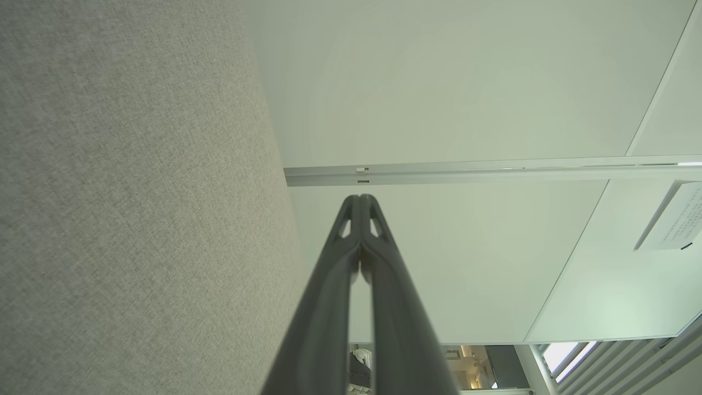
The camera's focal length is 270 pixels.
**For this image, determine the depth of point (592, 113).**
About 65.3 cm.

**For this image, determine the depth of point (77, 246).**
About 12.8 cm.

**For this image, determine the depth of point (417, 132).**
About 69.2 cm.

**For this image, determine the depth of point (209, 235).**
About 23.2 cm.

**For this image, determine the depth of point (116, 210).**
About 14.9 cm.

